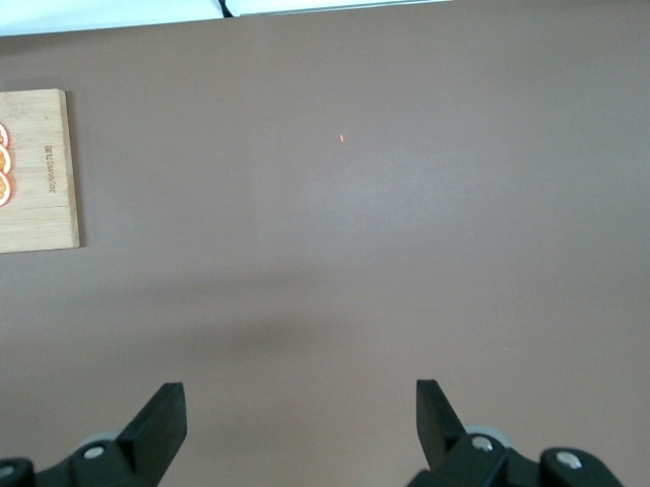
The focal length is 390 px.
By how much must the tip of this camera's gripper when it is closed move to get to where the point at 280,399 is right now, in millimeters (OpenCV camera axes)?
(-62, 183, 453)

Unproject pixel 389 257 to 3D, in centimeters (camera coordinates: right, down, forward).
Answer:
(9.5, 1.9, 60.5)

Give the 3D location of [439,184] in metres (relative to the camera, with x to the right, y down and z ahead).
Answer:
(0.170, -0.093, 0.599)

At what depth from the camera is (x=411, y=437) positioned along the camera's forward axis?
61.9 centimetres

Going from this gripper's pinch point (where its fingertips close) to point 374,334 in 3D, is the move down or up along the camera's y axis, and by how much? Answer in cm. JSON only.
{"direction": "down", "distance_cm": 7.9}

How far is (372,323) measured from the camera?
61.0 cm

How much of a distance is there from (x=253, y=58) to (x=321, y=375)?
0.498 m

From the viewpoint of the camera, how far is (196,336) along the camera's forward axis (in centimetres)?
61.1

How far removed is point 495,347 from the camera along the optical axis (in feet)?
2.006

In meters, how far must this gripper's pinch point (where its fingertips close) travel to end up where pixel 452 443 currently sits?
0.070

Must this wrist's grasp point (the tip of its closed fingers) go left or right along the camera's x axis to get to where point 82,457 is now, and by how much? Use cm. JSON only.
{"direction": "left", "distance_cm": 5.3}

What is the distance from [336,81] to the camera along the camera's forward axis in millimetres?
591

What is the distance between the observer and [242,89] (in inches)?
23.31

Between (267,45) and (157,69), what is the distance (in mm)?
170

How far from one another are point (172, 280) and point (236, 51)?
36.3 cm

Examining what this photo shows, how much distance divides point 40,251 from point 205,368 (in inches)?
12.41

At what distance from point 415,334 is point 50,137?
2.063ft

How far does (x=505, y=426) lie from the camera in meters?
0.618

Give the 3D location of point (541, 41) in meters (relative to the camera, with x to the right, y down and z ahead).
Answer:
(0.323, -0.308, 0.587)

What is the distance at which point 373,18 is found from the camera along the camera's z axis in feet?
1.923

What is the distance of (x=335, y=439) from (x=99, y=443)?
57.5 cm

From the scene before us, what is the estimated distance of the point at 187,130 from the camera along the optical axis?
0.595m
